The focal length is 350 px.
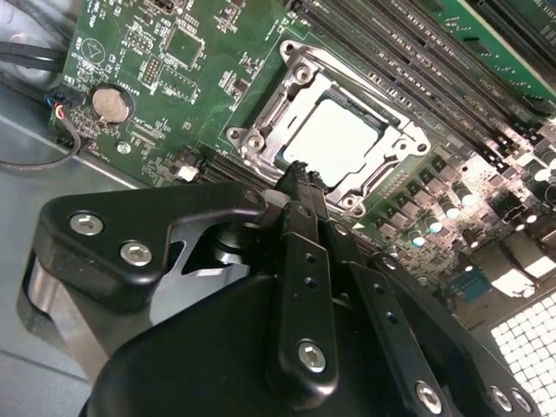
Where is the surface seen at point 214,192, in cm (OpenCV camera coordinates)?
(-1.9, -0.4, 10.3)

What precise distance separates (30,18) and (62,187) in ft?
0.307

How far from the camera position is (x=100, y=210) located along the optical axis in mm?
76

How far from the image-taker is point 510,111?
7.15 inches

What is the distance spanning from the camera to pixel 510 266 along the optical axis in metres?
0.213

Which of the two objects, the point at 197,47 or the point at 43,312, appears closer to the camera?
the point at 43,312

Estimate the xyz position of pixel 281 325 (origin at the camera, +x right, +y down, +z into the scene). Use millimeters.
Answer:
(1, 23, 66)

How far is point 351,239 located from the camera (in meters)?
0.121

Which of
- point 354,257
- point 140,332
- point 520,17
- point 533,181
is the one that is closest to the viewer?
point 140,332

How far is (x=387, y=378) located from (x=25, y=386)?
0.126 metres

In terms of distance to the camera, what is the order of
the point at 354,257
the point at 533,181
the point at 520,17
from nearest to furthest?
the point at 354,257 < the point at 520,17 < the point at 533,181

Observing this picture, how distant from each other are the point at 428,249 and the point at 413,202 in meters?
0.047

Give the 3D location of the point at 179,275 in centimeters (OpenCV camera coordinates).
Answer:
(-2.7, 1.9, 9.6)

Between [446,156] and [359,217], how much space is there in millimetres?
65

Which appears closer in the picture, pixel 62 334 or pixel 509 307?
pixel 62 334

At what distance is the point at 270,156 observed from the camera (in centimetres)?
20.0

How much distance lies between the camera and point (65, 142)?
0.202m

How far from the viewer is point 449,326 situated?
0.316 feet

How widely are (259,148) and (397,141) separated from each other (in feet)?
0.256

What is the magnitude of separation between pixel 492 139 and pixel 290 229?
0.495 feet

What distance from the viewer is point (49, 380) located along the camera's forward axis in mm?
125

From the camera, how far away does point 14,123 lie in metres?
0.197
